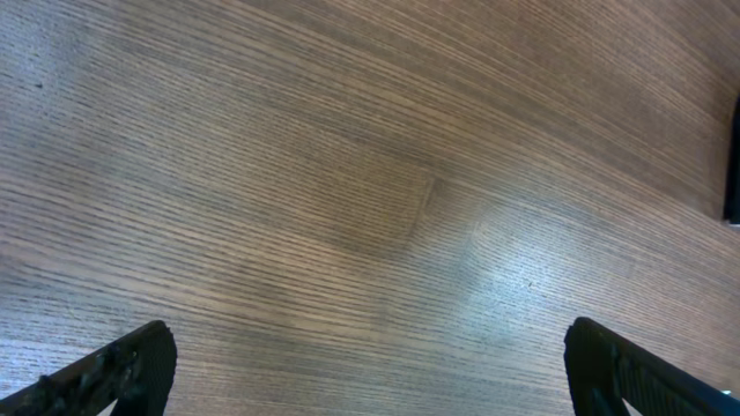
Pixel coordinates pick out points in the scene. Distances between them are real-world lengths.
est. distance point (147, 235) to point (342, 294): 9.3 centimetres
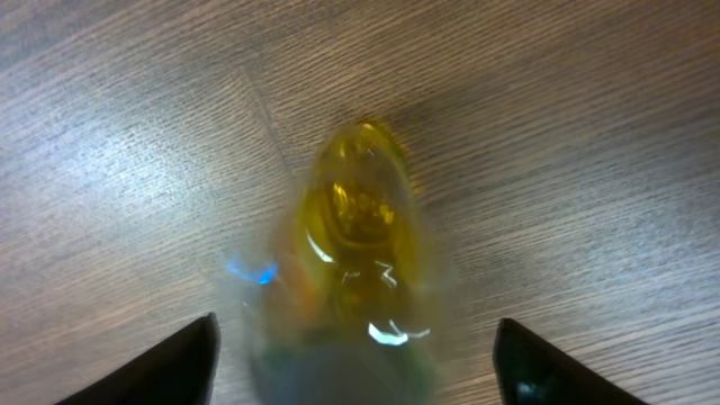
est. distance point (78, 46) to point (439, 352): 25.6 centimetres
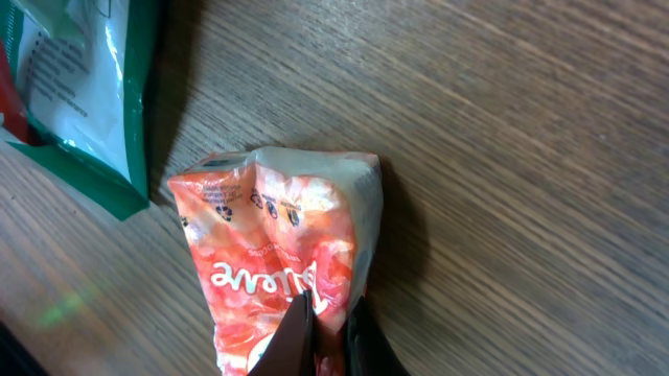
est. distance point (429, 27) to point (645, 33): 3.9 centimetres
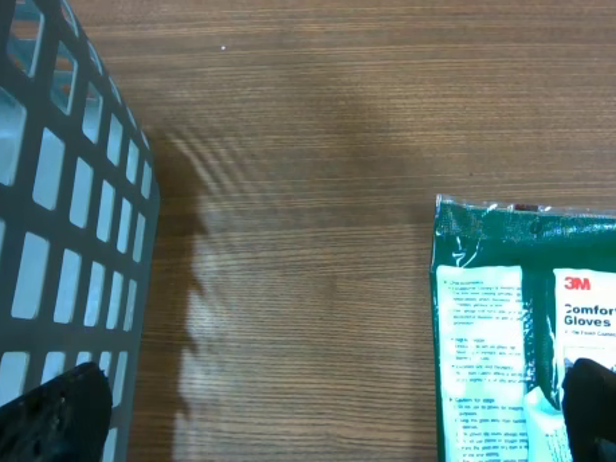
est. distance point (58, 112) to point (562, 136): 30.2 centimetres
